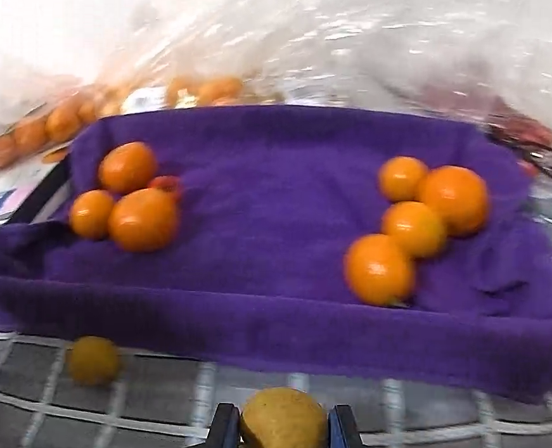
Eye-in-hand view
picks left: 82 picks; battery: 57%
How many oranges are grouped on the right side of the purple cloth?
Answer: There are four oranges on the right side.
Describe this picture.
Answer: A gripper holds a round yellowish fruit in front of a container lined with purple cloth, which has groups of orange fruit at its left and right, with clear plastic and more orange fruit behind it.
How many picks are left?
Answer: 82 picks
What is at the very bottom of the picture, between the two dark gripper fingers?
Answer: A round, yellowish fruit
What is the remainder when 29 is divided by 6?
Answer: The remainder is 5.
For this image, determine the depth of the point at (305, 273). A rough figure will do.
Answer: 21 centimetres
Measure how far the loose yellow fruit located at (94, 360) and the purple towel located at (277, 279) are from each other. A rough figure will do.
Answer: 10 centimetres
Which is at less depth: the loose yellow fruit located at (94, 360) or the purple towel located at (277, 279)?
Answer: The loose yellow fruit
